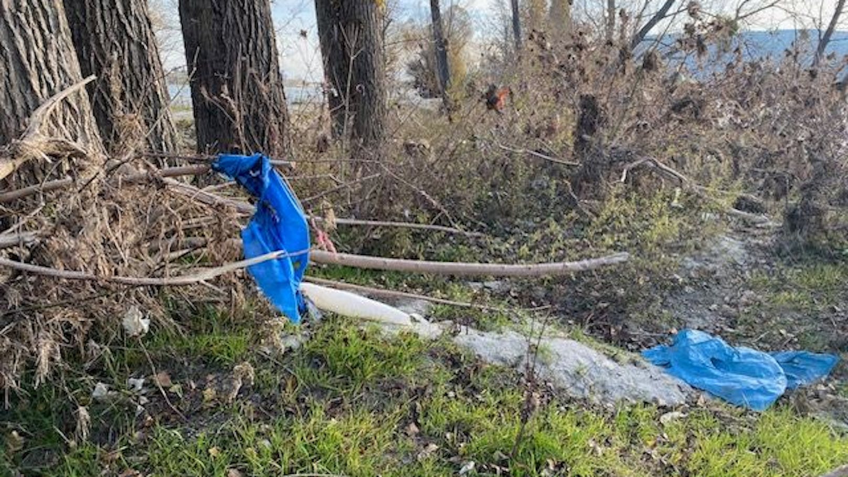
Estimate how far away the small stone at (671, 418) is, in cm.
302.9
